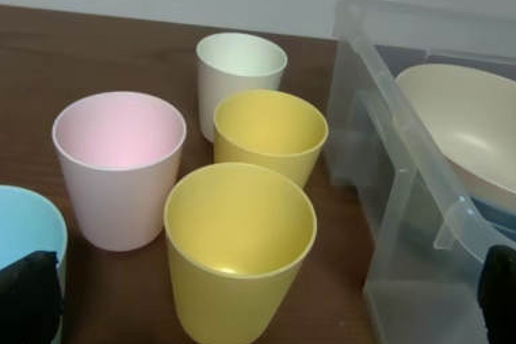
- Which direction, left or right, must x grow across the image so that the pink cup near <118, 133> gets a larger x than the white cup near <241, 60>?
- left
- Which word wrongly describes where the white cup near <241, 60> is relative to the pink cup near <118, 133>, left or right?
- left
